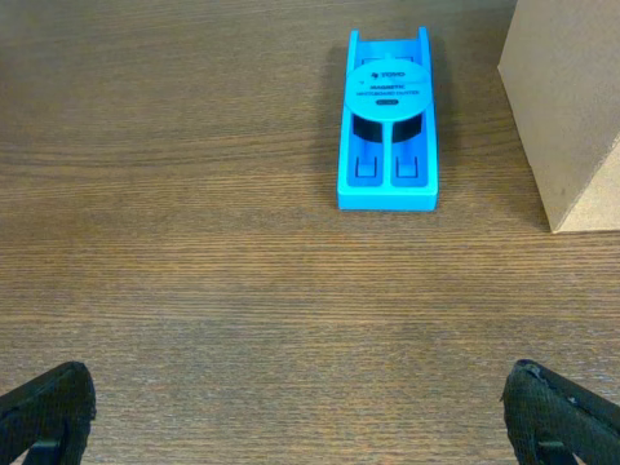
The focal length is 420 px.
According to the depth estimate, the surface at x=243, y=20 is 35.6 cm from the camera.
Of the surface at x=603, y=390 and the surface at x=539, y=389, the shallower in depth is the surface at x=539, y=389.
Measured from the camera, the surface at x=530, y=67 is 22.5 cm away.
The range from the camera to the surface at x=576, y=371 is 18.1 cm.
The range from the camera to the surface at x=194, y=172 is 27.1 cm.
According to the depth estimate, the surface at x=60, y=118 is 31.9 cm from the camera.
